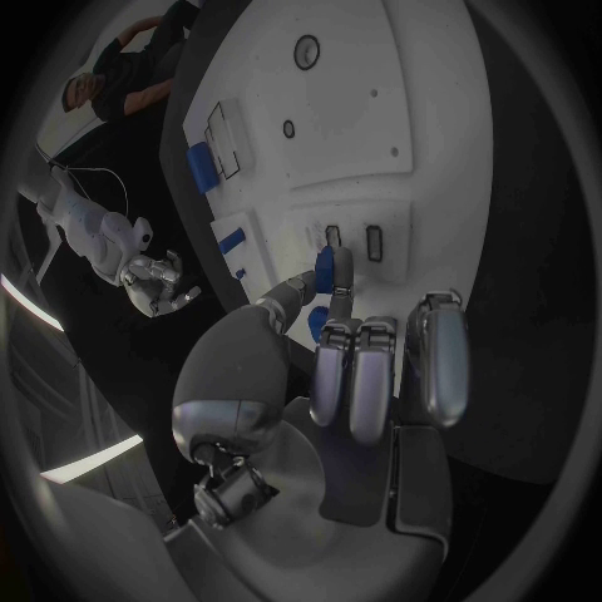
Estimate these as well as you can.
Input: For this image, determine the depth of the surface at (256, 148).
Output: The depth is 14.8 centimeters.
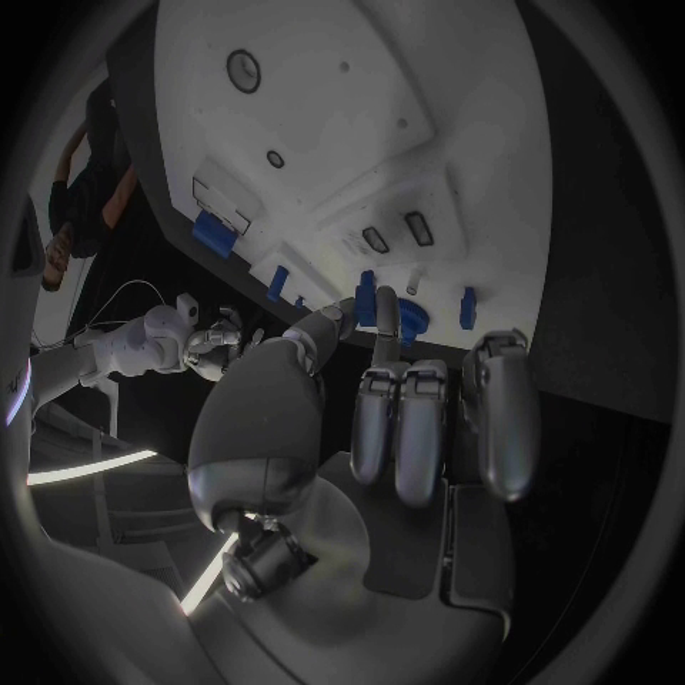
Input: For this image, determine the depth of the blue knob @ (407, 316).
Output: The depth is 20.7 centimeters.
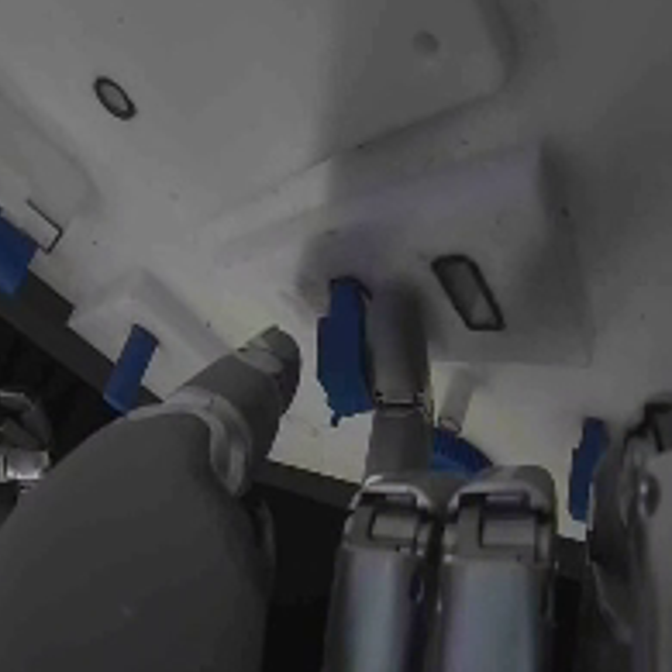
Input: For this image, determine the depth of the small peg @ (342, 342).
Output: The depth is 12.7 centimeters.
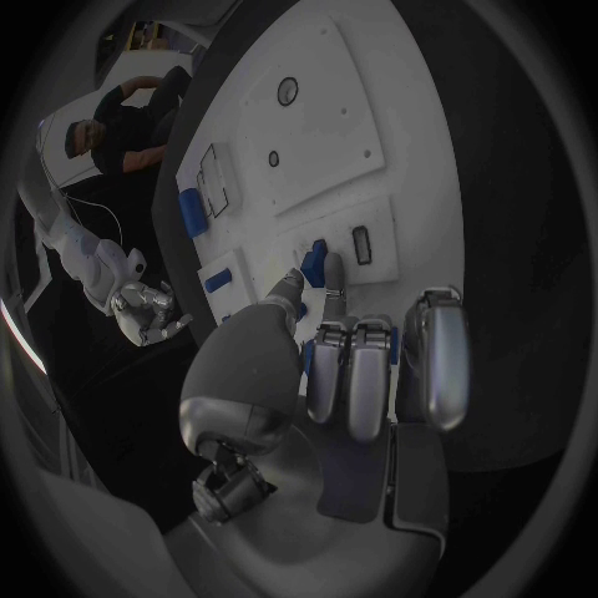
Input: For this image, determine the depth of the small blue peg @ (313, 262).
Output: The depth is 12.7 centimeters.
